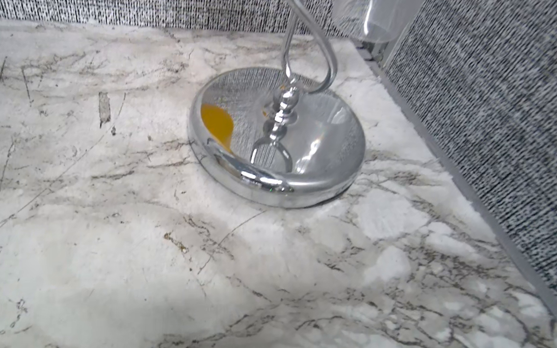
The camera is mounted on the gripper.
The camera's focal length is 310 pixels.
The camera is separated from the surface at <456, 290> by 0.219m.
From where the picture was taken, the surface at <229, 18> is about 0.400m away.
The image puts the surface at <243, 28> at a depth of 0.409m.
